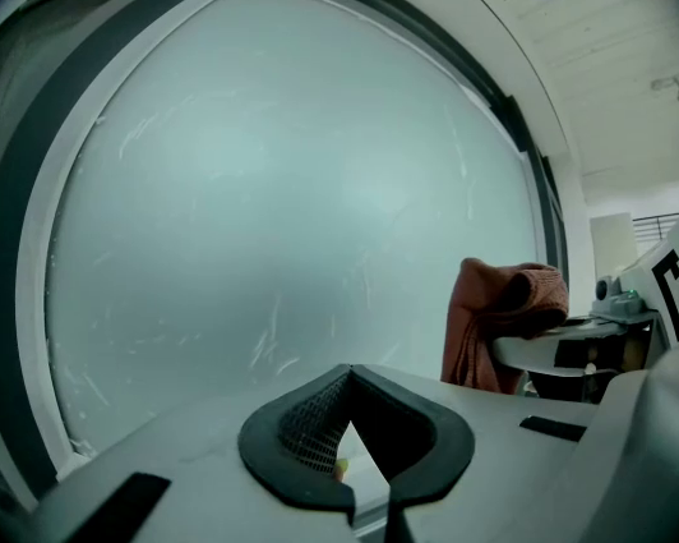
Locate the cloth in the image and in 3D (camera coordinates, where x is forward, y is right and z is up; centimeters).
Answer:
[500, 316], at (11.0, 11.3, -3.2)

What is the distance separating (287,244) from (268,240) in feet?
0.082

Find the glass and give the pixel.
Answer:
(290, 201)

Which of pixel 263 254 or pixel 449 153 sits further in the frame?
pixel 449 153

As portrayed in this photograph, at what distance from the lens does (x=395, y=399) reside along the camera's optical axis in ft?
0.232

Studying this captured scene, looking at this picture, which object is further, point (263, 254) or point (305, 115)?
point (305, 115)

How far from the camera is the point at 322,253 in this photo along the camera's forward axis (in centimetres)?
26.4

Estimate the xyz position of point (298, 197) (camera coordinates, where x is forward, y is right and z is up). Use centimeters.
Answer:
(25.4, -5.7, 10.2)

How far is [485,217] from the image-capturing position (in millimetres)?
476

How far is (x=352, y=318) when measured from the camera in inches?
10.95

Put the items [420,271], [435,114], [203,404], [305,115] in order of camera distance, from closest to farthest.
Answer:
1. [203,404]
2. [305,115]
3. [420,271]
4. [435,114]

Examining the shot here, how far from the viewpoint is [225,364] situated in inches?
8.01

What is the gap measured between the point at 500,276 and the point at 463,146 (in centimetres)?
59.1

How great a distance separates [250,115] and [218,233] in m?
0.187

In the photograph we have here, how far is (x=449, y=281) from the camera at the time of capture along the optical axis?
379mm

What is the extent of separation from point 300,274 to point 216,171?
0.575 feet

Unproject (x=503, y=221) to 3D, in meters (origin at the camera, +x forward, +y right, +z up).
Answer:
(0.543, 0.576, 0.176)

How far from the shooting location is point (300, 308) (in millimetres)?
248

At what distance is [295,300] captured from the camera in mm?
245
